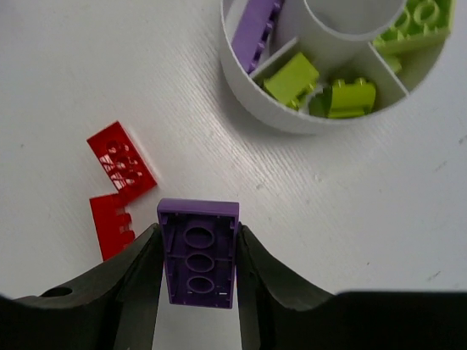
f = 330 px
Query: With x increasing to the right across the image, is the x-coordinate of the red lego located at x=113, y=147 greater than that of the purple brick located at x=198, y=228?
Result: no
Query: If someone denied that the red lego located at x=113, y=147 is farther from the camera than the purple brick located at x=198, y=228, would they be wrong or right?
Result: wrong
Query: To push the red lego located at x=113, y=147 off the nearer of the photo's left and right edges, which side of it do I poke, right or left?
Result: right
